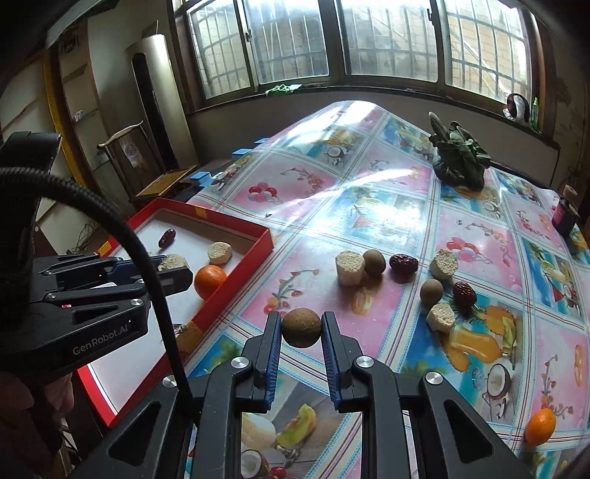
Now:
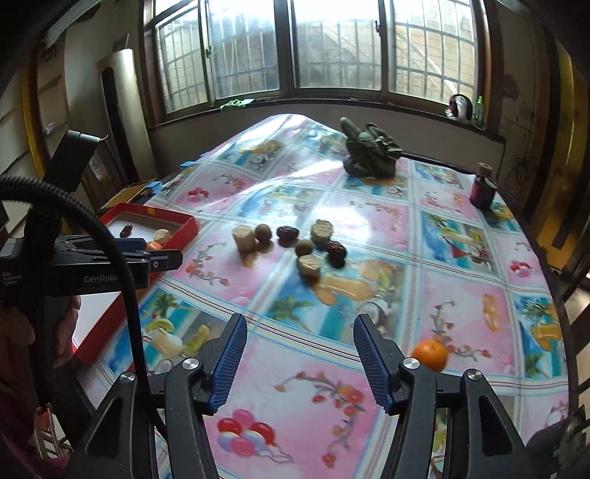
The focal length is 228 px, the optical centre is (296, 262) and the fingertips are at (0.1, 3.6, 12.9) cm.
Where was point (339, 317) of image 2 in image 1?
[472, 387]
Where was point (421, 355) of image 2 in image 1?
[540, 428]
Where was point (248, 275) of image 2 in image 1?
[361, 326]
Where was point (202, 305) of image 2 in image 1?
[300, 373]
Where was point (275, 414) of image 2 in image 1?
out of view
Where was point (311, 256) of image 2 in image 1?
[442, 304]
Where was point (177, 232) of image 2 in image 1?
[248, 252]
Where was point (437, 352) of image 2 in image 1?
[551, 422]
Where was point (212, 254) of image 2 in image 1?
[301, 286]
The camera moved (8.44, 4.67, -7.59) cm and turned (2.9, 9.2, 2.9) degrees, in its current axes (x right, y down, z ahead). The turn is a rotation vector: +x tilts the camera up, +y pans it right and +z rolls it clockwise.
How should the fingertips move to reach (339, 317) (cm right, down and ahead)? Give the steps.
In image 1: (472, 387)
Lens distortion: too large to triangulate
Depth by eye ≈ 21.3 cm
Right of the camera ≈ 4.1 cm
Down from the camera ≈ 5.4 cm
Offset = (right, down, depth) - fingertips = (4.1, 5.4, 21.3) - (0.1, 3.6, 12.9) = (4.0, 1.8, 8.4) cm
If I closed now, would that point be between the fingertips? no
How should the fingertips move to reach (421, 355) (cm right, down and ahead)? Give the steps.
In image 1: (540, 428)
Lens distortion: too large to triangulate
Depth by eye ≈ 15.3 cm
Right of the camera ≈ 10.1 cm
Down from the camera ≈ 7.6 cm
Offset = (right, down, depth) - fingertips = (10.1, 7.6, 15.3) - (0.1, 3.6, 12.9) = (10.0, 4.0, 2.4) cm
If I closed now, would that point be between the fingertips? no
